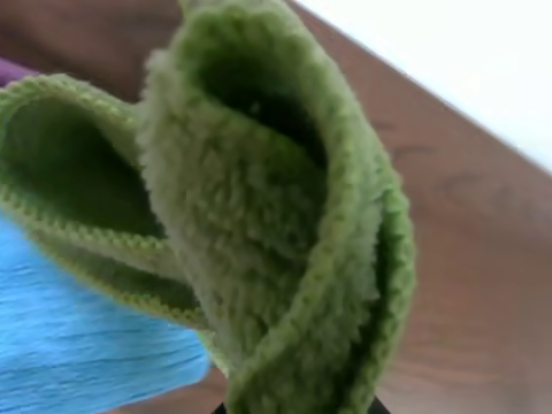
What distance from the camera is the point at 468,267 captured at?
483 millimetres

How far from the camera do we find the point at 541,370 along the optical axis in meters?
0.595

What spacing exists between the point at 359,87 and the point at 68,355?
1.102ft

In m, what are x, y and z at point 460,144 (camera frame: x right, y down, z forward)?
(0.246, -0.084, 0.482)

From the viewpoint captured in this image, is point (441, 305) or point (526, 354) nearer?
point (441, 305)

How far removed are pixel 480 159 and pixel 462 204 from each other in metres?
0.080

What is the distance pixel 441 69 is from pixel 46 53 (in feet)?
1.271

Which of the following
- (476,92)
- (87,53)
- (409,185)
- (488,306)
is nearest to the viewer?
(87,53)

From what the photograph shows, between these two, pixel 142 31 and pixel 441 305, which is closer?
pixel 142 31

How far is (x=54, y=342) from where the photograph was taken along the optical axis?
184mm

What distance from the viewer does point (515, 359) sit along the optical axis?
1.796 ft

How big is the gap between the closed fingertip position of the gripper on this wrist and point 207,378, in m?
0.223

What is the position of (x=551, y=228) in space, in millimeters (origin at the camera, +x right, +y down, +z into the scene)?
(491, 38, 630)

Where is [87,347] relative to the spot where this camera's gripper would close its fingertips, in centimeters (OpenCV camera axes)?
(-9.9, 3.7, 9.6)

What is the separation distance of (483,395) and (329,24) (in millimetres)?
517

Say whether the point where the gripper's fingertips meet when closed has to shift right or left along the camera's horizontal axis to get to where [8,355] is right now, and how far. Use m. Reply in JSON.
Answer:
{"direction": "left", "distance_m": 0.125}

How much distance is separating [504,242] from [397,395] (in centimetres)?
29.3

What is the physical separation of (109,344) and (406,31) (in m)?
0.379

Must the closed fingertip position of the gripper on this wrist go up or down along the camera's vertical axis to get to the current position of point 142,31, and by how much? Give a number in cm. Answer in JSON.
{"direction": "up", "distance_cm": 15.9}

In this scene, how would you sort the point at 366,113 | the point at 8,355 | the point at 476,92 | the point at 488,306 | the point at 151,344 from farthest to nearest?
the point at 488,306 > the point at 476,92 > the point at 366,113 > the point at 151,344 > the point at 8,355

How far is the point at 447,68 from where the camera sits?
0.422 meters

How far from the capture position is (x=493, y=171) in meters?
0.526

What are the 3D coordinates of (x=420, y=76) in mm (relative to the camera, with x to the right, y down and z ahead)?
(173, -157, 437)

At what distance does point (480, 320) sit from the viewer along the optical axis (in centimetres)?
49.5

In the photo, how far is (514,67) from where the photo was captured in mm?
408

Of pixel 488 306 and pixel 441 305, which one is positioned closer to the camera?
pixel 441 305

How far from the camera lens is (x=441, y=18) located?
35.5cm
